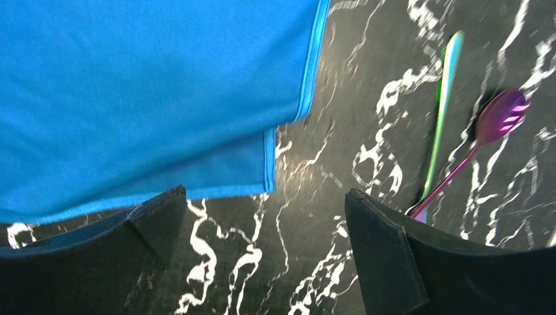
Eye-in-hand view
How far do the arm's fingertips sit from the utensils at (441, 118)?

approx. 191 mm

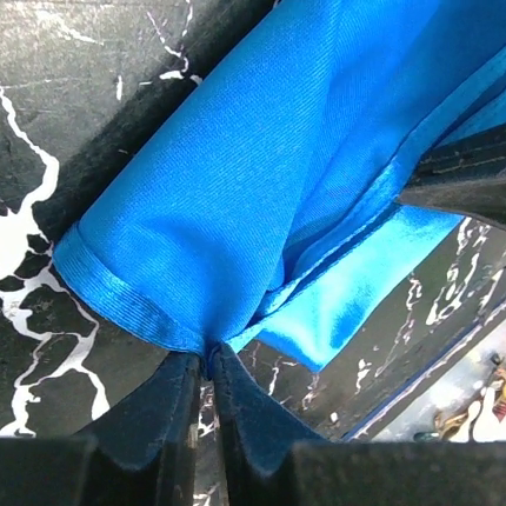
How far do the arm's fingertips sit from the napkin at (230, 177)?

approx. 52 mm

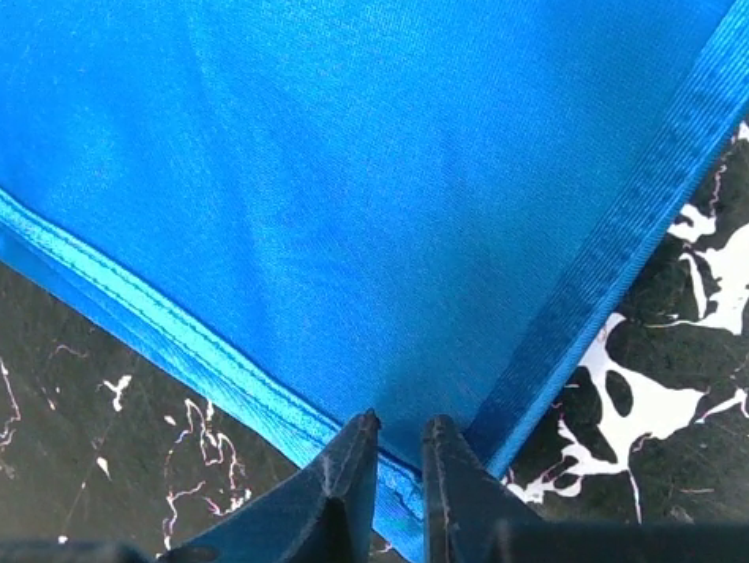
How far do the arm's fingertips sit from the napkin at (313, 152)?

approx. 61 mm

